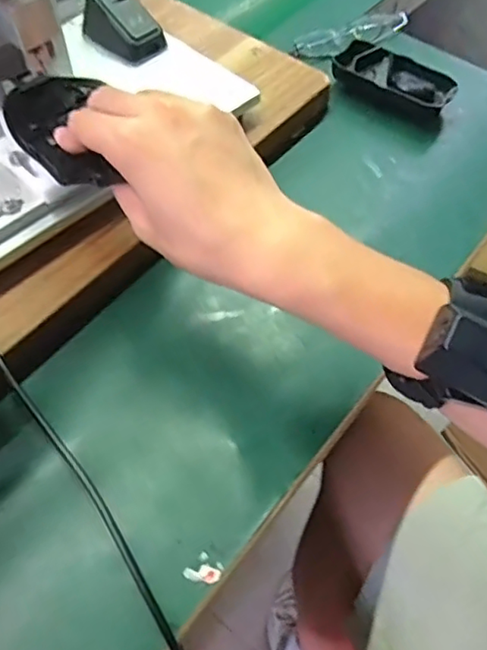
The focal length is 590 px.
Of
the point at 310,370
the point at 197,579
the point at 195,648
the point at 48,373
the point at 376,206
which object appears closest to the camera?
the point at 197,579

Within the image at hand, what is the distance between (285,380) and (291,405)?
0.064ft

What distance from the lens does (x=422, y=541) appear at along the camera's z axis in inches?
18.79

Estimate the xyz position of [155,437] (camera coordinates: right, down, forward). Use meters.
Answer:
(-0.053, 0.069, 0.367)

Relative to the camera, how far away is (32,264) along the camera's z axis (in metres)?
0.39

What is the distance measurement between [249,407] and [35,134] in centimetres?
22.0

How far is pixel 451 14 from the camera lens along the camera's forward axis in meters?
1.17

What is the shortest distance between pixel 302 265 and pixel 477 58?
1073 mm

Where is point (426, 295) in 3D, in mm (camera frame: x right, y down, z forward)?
(93, -15, 299)

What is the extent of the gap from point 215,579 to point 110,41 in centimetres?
41.4

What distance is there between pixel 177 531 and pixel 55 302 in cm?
16.3

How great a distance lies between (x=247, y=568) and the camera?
3.234ft

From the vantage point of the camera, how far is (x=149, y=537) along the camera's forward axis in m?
0.33

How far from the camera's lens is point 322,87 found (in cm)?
51.4

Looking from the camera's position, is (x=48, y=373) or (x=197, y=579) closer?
(x=197, y=579)

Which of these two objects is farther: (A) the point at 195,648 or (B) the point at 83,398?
(A) the point at 195,648

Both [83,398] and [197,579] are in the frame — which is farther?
[83,398]

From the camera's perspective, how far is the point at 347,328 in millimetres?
297

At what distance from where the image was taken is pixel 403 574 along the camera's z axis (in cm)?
47.6

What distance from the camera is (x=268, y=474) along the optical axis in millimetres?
361

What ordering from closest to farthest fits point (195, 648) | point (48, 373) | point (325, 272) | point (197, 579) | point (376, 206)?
1. point (325, 272)
2. point (197, 579)
3. point (48, 373)
4. point (376, 206)
5. point (195, 648)

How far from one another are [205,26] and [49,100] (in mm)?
235

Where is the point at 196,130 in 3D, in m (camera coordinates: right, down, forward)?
(-0.024, -0.099, 0.302)
